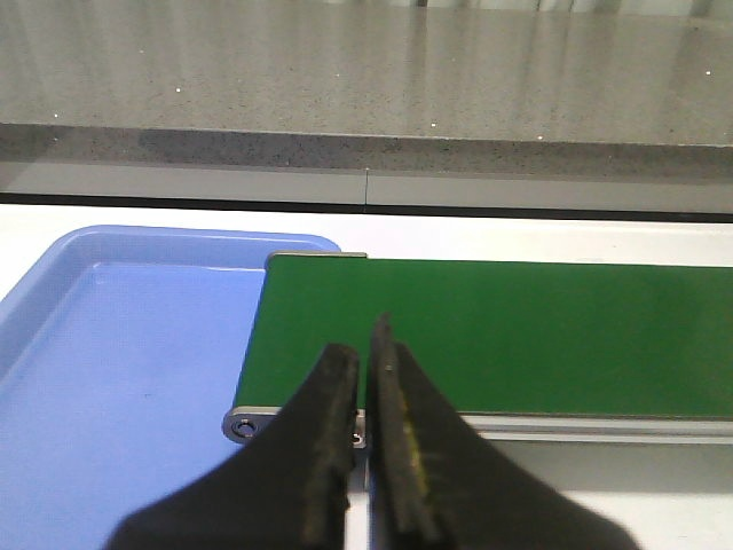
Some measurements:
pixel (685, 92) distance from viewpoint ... 70.0 cm.
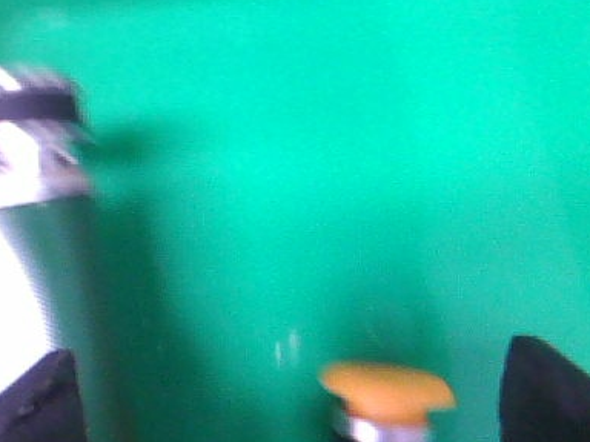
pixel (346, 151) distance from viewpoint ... 25.2 cm.
